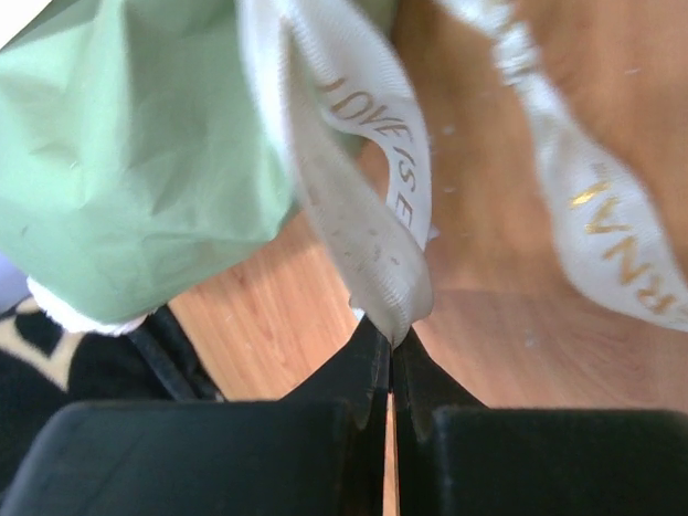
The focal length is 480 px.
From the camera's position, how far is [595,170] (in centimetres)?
10.5

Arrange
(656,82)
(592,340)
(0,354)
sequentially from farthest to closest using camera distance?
(0,354) → (592,340) → (656,82)

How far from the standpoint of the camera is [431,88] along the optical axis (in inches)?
5.16

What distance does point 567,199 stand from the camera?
11.3 centimetres

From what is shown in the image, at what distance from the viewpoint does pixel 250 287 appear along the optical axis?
27.4 centimetres

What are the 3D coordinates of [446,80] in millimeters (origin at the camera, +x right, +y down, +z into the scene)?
(28, -48, 126)

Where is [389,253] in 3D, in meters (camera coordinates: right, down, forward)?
(0.011, -0.001, 0.116)

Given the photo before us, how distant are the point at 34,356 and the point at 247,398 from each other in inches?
6.00

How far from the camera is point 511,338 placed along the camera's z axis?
149mm

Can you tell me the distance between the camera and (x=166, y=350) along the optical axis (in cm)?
39.0

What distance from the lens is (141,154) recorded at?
0.121 meters

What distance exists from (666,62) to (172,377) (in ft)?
1.244

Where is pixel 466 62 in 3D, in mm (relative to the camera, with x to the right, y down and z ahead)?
(32, -50, 120)

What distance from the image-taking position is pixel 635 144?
0.098m

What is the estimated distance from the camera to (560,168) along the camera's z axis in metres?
0.112

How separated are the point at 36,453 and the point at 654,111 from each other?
4.43 inches

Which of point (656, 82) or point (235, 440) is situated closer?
point (235, 440)

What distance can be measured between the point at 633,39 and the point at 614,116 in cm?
1.6

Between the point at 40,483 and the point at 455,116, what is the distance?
12.1cm

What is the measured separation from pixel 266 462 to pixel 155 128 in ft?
0.346

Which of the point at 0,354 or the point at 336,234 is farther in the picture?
the point at 0,354

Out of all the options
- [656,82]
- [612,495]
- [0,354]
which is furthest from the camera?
[0,354]

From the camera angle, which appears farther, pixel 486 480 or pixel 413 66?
pixel 413 66
